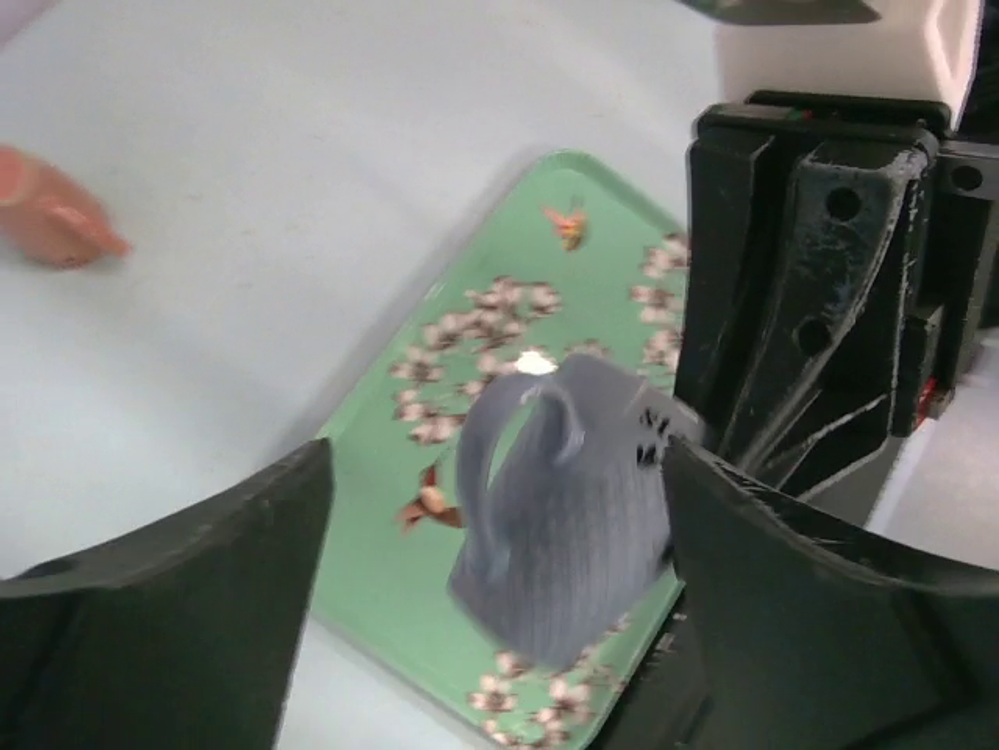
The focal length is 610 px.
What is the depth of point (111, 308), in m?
0.474
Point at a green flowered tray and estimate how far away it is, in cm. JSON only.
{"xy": [573, 266], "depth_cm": 54.9}
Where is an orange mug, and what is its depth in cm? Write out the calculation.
Pixel: (53, 219)
Opposite edges: (23, 250), (76, 183)
Apparent size = sqrt((76 - 23)^2 + (250 - 183)^2) = 85 px
Actual size: about 6.1 cm
Depth = focal length * actual size / apparent size = 610 * 6.1 / 85 = 43.8 cm
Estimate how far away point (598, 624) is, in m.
0.182
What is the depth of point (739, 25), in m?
0.157
